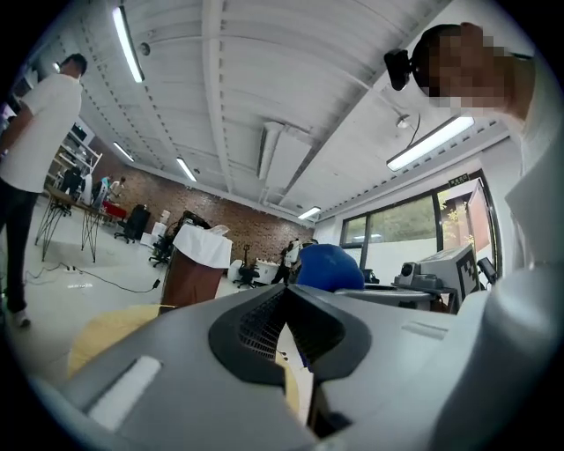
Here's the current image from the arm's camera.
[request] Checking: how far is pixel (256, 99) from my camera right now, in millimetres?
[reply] Roughly 1496 mm.
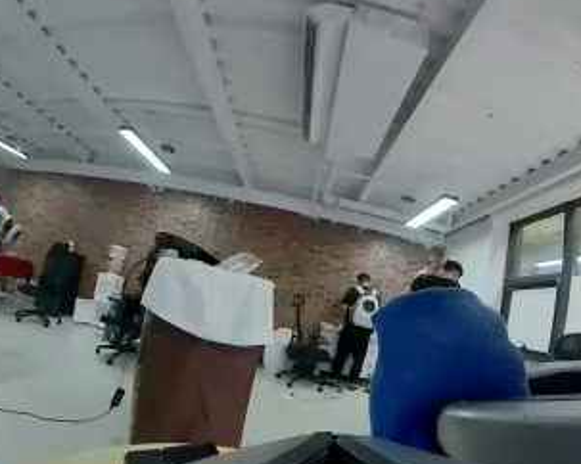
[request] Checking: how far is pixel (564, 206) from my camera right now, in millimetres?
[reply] Roughly 2361 mm.
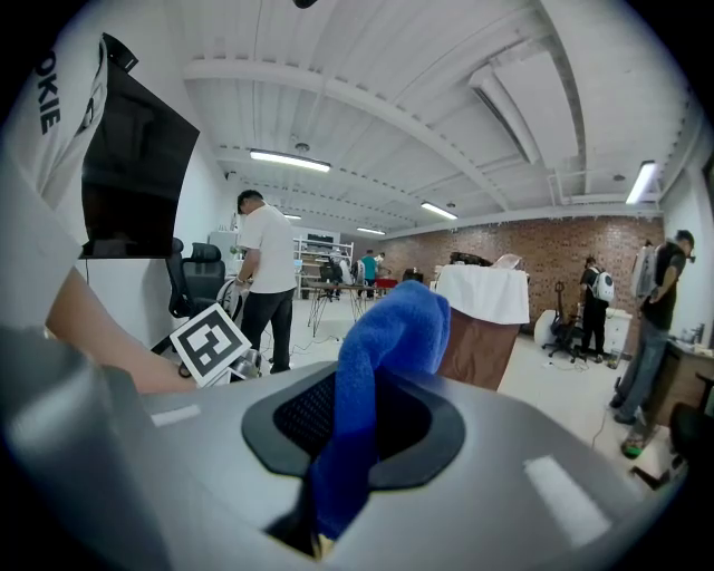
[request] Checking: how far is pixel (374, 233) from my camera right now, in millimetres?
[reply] Roughly 5438 mm.
